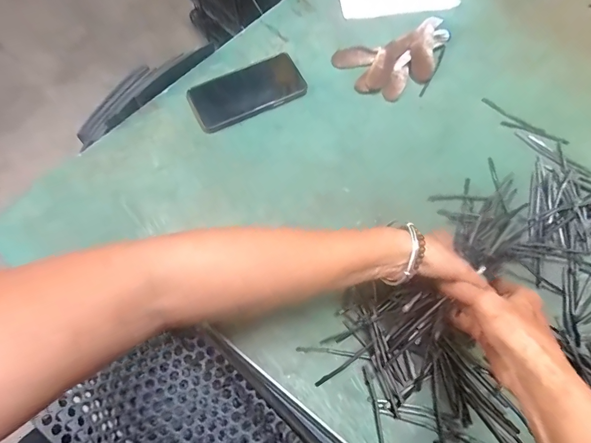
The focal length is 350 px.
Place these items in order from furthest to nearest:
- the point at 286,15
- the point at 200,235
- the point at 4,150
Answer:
1. the point at 4,150
2. the point at 286,15
3. the point at 200,235

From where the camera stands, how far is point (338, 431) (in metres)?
0.369

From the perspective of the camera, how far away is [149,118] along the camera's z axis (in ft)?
1.612

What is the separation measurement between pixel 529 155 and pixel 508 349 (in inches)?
13.14

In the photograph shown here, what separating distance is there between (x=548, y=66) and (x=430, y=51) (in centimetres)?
18.2

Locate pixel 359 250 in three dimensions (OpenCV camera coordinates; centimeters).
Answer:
(5.5, 2.5, 29.6)

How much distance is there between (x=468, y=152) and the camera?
497 mm

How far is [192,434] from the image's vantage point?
11.67 inches

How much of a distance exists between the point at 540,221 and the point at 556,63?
264mm

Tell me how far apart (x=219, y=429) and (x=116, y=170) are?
34.8cm

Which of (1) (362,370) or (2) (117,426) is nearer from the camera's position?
(2) (117,426)

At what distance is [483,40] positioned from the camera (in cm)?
54.6

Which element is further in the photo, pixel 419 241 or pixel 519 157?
pixel 519 157

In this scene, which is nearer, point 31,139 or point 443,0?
point 443,0

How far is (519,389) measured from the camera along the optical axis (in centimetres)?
27.2

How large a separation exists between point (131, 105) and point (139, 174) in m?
0.105

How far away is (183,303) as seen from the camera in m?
0.220

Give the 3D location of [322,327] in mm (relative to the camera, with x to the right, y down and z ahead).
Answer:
(32, 124, 408)

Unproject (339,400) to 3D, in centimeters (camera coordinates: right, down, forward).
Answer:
(4.9, 20.0, 38.6)

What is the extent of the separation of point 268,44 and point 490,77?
34.3cm

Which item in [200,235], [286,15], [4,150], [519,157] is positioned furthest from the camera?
[4,150]

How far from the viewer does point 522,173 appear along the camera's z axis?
481 millimetres

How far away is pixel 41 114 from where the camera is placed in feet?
4.069
